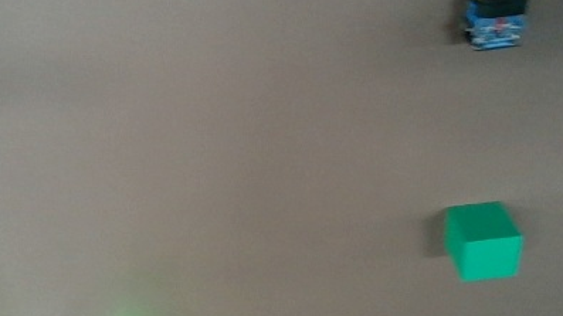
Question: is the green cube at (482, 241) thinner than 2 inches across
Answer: No

